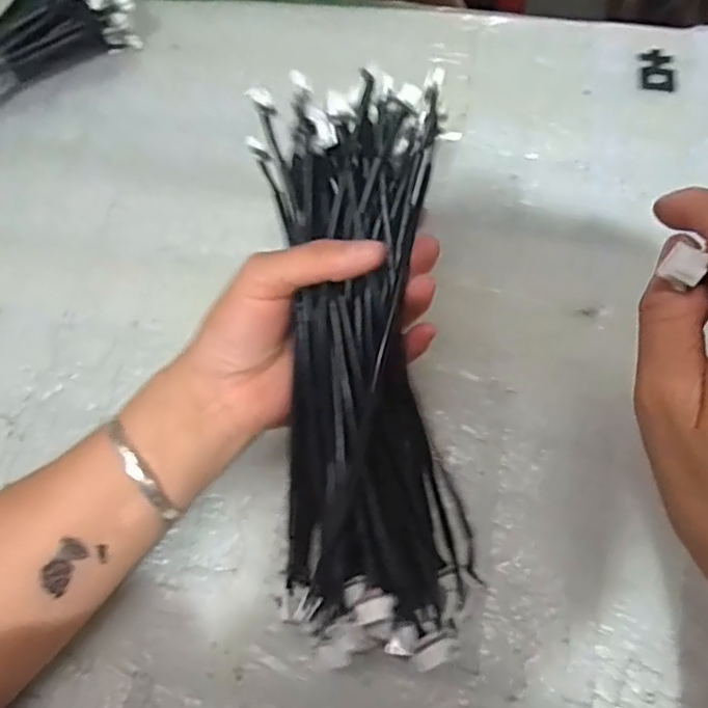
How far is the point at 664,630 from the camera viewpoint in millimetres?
310

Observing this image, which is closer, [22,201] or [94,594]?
[94,594]

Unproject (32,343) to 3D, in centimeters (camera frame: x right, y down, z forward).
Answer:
(-19.6, -0.7, 38.2)

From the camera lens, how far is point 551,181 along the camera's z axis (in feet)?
1.394

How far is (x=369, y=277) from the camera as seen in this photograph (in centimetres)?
28.3

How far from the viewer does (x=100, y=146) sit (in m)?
0.438

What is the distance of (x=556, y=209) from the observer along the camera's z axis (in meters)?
0.417

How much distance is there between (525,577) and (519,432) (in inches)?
3.06

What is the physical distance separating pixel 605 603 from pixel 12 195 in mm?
433

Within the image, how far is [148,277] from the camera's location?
0.396m

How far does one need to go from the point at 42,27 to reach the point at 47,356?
9.49 inches

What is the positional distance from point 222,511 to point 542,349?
208 mm

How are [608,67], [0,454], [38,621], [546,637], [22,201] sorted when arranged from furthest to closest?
[608,67]
[22,201]
[0,454]
[546,637]
[38,621]

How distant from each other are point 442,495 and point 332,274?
11.8 cm

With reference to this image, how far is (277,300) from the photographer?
0.281 m

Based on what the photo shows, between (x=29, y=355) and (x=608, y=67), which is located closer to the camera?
(x=29, y=355)

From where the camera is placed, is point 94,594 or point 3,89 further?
point 3,89

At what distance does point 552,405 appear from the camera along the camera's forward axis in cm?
36.0

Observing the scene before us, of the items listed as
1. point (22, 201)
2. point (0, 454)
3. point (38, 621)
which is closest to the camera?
point (38, 621)

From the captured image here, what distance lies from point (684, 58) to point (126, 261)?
42.0 cm

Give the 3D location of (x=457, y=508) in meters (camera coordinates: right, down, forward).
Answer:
(0.049, 0.074, 0.300)

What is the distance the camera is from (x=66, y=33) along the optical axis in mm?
446

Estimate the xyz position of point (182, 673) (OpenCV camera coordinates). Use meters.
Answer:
(-0.085, 0.157, 0.308)
